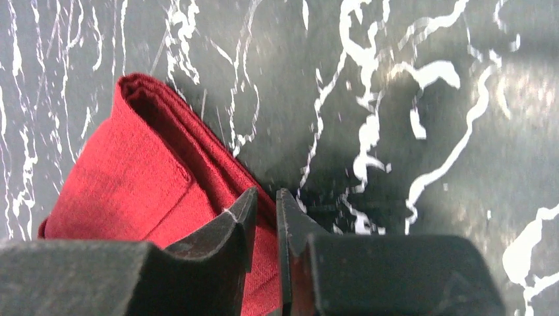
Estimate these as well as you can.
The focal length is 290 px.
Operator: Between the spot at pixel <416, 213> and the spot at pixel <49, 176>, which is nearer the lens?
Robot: The spot at pixel <416, 213>
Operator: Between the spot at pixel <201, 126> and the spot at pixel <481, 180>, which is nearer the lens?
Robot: The spot at pixel <481, 180>
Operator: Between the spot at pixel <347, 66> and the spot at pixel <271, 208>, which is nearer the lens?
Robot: The spot at pixel <347, 66>
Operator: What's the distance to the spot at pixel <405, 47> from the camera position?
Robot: 0.11 metres
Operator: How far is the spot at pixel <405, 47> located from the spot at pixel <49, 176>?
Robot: 0.31 metres
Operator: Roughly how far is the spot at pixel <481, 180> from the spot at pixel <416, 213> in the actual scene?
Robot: 0.03 metres
